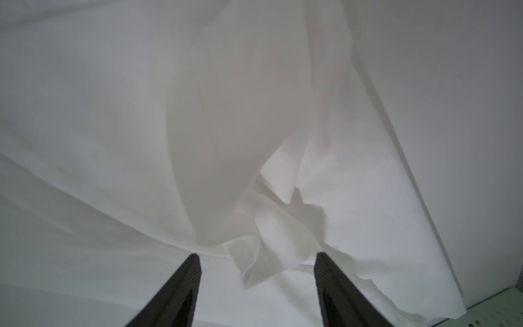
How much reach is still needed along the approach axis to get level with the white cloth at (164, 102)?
Roughly 36 mm ahead of the tips.
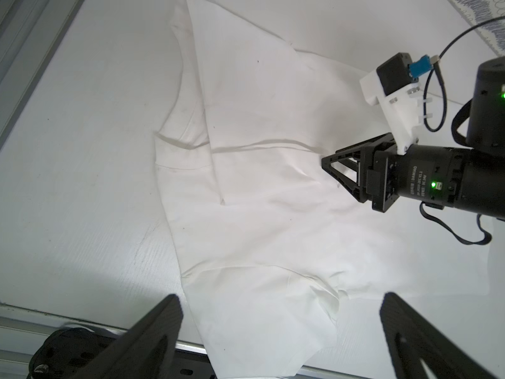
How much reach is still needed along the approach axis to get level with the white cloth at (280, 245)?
Roughly 186 mm ahead of the tips.
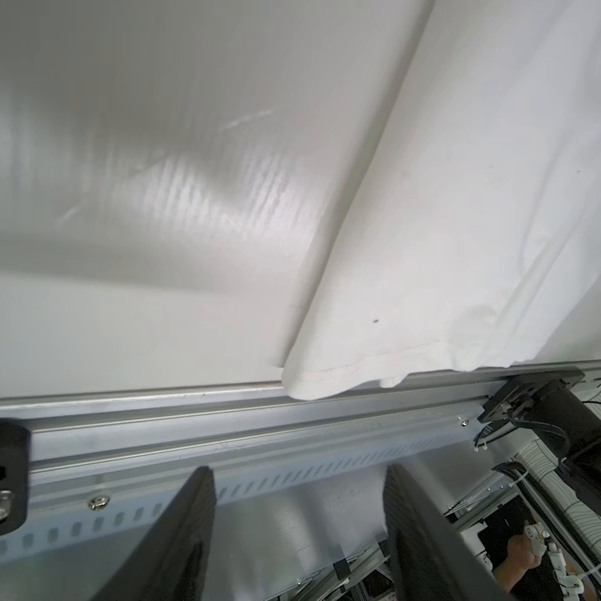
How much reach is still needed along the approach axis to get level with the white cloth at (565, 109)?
Roughly 93 mm ahead of the tips.
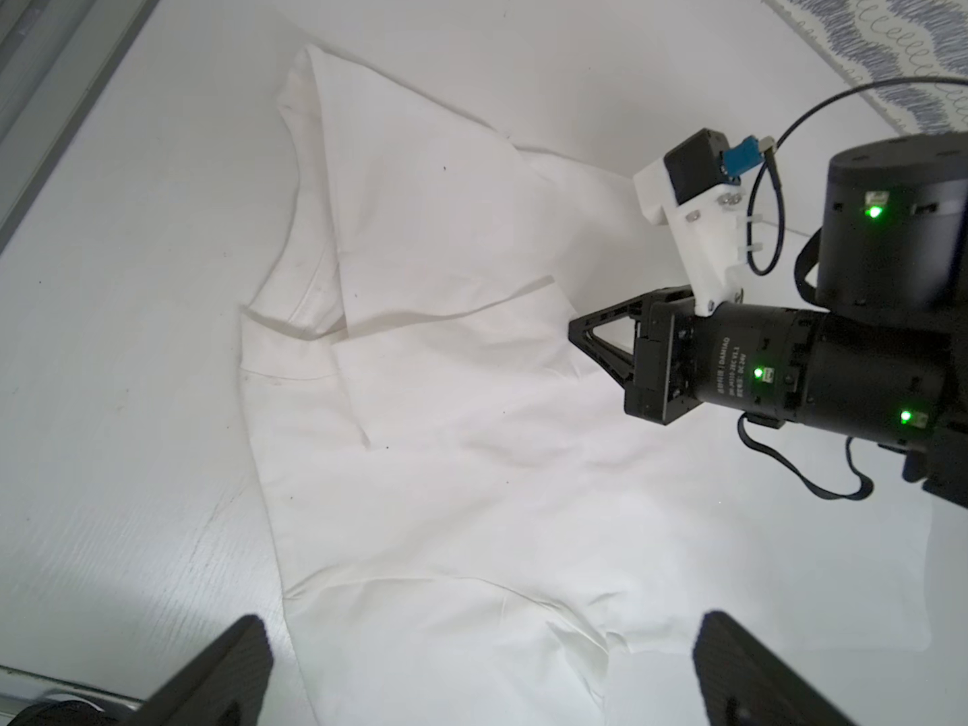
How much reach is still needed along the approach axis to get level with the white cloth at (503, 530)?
Roughly 193 mm ahead of the tips.
